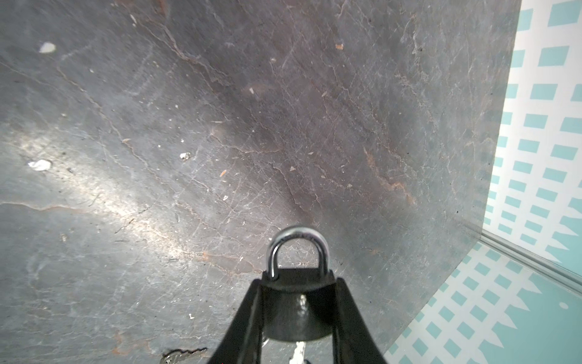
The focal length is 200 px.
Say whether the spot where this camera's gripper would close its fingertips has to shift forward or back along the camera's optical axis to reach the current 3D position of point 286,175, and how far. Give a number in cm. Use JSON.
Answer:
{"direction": "forward", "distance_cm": 10.7}

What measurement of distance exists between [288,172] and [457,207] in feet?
1.509

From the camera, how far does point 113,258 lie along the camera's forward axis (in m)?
0.150

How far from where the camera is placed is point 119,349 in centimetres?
17.7

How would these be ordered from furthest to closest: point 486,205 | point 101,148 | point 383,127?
point 486,205 > point 383,127 > point 101,148

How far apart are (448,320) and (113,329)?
785 millimetres

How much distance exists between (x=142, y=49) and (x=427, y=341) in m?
0.838

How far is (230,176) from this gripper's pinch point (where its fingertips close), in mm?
108

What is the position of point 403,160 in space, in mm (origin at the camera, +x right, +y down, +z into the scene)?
(156, -21, 292)

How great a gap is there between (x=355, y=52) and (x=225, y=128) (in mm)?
139

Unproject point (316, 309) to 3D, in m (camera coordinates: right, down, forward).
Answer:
(0.008, 0.050, 0.081)

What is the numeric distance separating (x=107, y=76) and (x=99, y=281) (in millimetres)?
136

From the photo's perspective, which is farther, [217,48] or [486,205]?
[486,205]

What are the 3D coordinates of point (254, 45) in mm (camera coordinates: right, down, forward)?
(-29, -89, 149)

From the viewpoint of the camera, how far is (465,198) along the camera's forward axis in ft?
1.536

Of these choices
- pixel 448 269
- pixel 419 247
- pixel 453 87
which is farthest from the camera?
pixel 448 269

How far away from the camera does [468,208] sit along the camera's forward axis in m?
0.501

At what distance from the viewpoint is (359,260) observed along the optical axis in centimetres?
32.6

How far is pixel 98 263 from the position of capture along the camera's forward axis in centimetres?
14.7

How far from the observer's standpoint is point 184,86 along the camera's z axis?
0.137 metres

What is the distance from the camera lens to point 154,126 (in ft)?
0.446

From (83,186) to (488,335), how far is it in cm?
86.4

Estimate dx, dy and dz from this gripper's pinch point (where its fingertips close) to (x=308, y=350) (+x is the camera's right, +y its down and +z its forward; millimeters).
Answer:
(24, 225, 248)

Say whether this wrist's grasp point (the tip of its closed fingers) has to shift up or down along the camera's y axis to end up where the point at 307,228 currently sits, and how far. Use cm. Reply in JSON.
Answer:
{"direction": "up", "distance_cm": 3.1}

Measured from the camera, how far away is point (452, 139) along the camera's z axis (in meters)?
0.343

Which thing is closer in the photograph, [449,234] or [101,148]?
[101,148]

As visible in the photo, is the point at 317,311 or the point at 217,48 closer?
the point at 317,311
